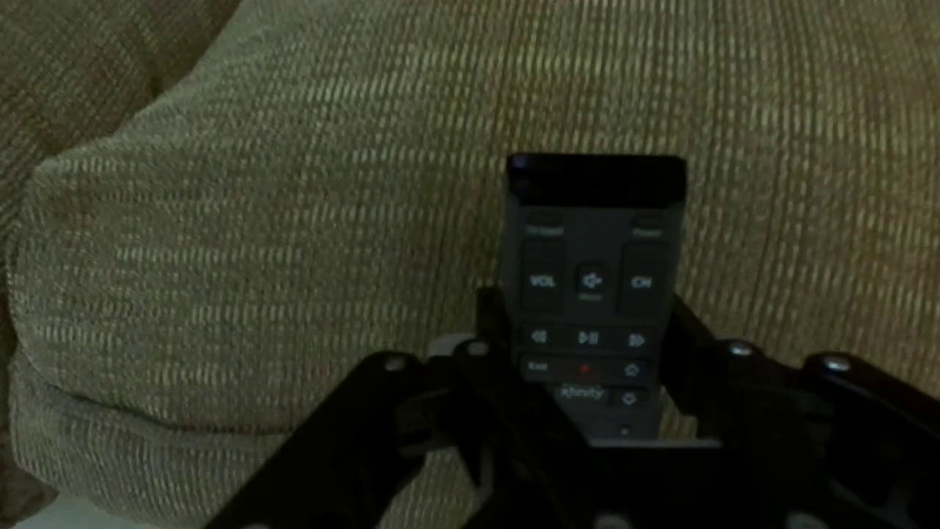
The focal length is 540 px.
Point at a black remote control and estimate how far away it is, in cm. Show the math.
Pixel: (595, 206)
Edge pixels: (502, 291), (670, 304)
Apparent size = √((670 - 502)² + (304 - 291)²) = 169 px
True size ≈ 4.5 cm
Distance from the camera = focal length × true size / apparent size = 540 × 4.5 / 169 = 14.4 cm
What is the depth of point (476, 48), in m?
0.20
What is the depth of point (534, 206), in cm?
13.6
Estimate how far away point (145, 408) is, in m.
0.21
